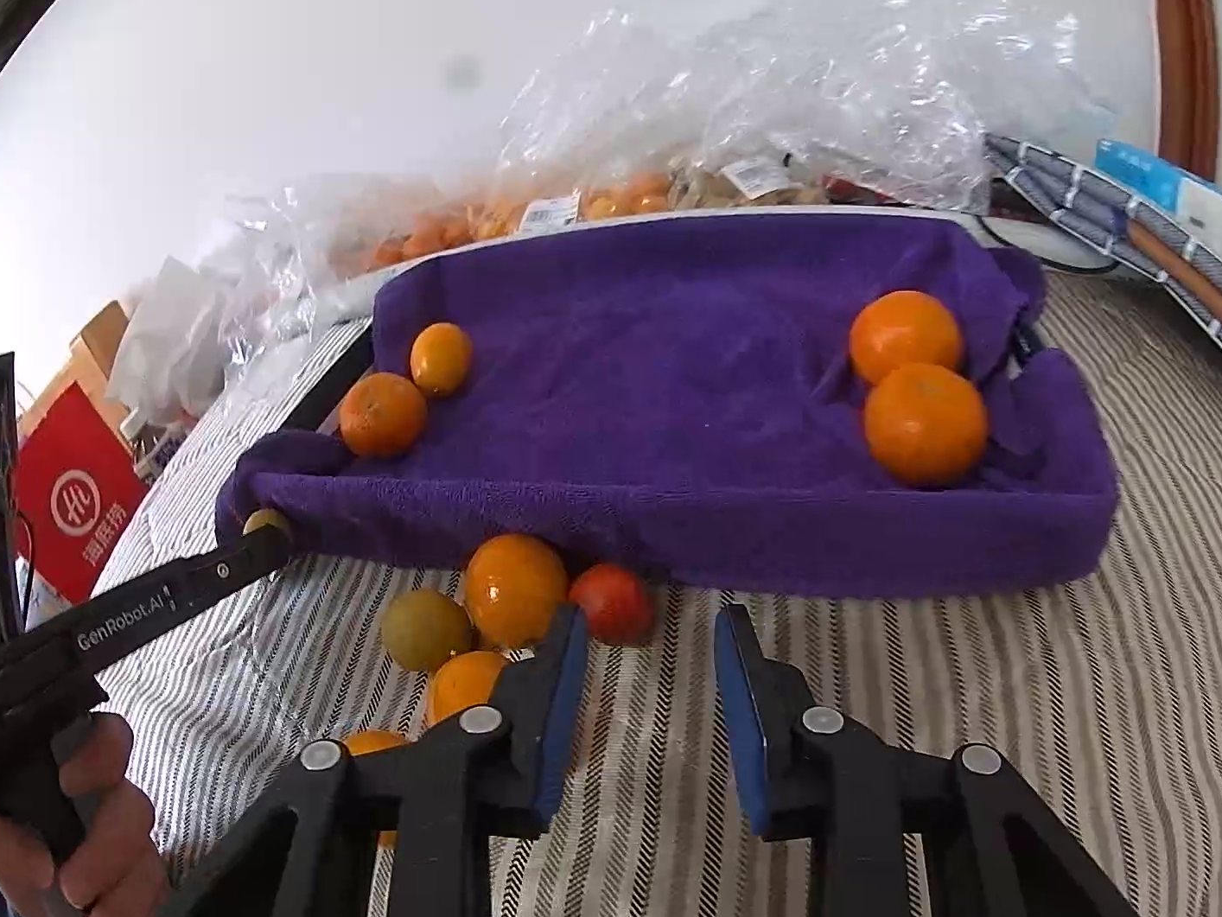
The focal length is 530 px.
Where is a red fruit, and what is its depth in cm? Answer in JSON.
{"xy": [623, 602], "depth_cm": 13.9}
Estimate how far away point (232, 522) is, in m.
0.192
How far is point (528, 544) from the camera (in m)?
0.147
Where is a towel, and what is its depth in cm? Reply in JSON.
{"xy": [684, 380], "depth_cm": 21.8}
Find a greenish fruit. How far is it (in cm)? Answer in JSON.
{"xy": [424, 628], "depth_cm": 14.1}
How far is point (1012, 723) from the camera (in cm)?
10.6
